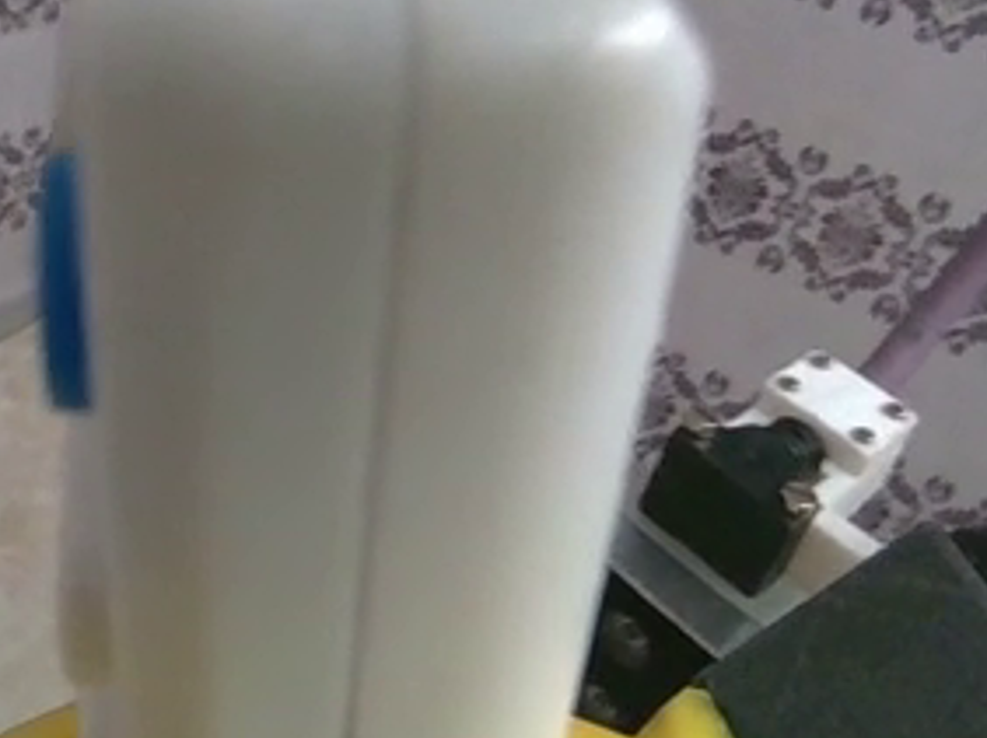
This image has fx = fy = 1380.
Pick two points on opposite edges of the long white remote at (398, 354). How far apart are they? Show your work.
Physical span ≈ 2.0 cm
Edge pixels: (46, 300), (637, 392)
Apparent span = √((637 − 46)² + (392 − 300)²) = 598 px
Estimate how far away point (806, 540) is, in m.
0.198
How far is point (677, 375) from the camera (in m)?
0.739
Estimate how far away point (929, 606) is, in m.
0.120
